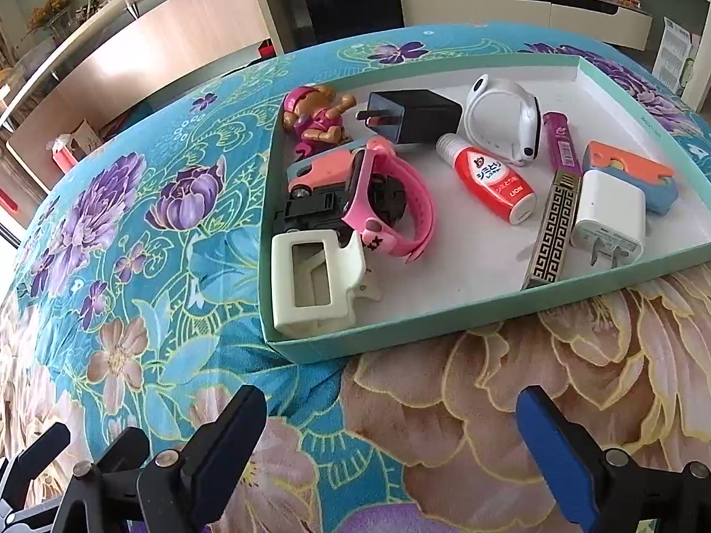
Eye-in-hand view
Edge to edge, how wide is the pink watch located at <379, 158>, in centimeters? Approx. 5.6 centimeters
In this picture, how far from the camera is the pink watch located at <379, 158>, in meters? Approx. 0.172 meters
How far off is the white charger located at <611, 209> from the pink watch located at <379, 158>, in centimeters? Approx. 13.0 centimeters
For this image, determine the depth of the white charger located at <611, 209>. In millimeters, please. Approx. 142 millimeters
